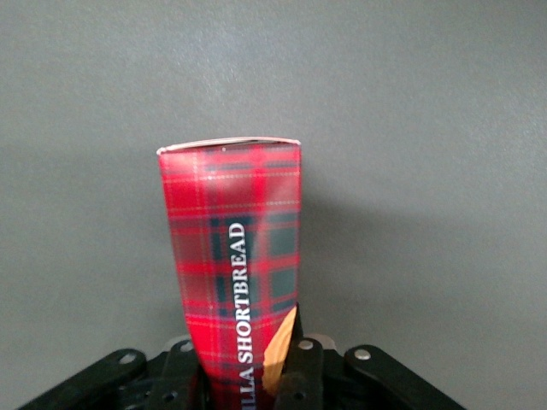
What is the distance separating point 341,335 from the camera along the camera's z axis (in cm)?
21.9

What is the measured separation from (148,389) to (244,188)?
2.70 inches

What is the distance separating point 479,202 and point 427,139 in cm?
5.3

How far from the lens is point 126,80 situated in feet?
0.606

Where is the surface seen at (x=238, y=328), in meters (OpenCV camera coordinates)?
(-0.012, 0.039, 0.108)

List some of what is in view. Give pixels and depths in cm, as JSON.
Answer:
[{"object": "plaid box", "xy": [232, 265], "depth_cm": 10.3}]

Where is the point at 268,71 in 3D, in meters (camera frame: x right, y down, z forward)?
(-0.004, -0.078, 0.187)

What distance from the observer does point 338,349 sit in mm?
222

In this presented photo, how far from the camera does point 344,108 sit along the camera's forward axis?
0.630 ft

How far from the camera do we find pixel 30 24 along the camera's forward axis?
7.01 inches

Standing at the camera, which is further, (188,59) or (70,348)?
(70,348)

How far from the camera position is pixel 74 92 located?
0.607 ft

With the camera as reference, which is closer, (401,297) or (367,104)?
(367,104)

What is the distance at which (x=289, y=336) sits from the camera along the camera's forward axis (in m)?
0.115

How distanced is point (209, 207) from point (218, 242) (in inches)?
0.43

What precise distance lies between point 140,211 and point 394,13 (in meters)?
0.185

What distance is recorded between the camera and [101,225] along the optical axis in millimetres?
200

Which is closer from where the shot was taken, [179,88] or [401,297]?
[179,88]
